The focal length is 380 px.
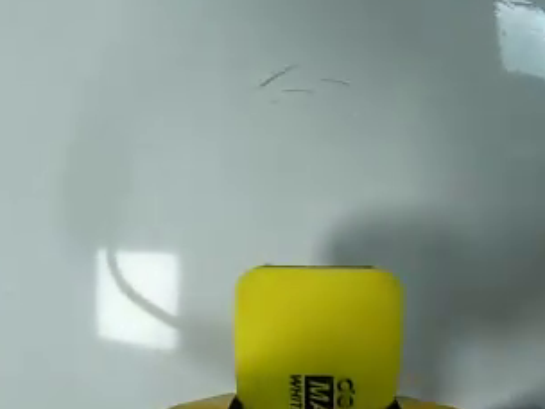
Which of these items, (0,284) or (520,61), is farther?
(0,284)

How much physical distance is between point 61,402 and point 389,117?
254mm

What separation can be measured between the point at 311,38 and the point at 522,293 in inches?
6.86

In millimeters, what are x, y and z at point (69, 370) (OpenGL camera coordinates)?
(-126, -95, -188)

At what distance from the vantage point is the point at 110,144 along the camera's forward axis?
0.192 metres

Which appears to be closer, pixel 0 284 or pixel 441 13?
pixel 441 13

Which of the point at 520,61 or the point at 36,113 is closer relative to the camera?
the point at 520,61

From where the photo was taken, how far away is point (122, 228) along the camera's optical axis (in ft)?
0.618

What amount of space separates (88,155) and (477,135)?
208mm

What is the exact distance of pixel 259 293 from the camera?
0.345ft

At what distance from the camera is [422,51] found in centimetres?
17.7

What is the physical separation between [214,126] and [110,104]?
0.213ft

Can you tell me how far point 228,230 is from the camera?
18.2 cm

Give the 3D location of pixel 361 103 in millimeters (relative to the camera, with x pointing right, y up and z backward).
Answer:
(43, 51, -179)

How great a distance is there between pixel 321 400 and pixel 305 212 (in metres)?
0.097

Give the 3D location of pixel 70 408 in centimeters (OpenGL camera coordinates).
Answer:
(-13.1, -12.1, -18.7)

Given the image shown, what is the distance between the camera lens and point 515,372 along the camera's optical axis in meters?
0.160

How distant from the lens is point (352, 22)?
0.596ft

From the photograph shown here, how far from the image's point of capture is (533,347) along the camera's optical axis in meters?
0.160

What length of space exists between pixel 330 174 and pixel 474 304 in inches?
3.84

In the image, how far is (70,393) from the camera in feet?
0.615
